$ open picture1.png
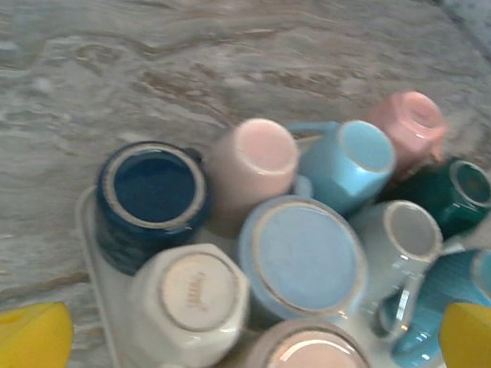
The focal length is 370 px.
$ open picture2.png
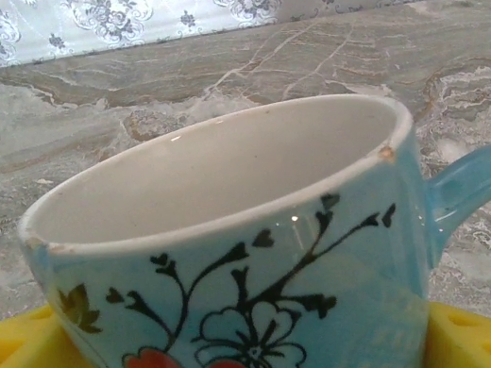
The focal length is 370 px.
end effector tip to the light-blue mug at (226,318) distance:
0.036 metres
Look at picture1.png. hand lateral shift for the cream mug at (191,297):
left 0.036 metres
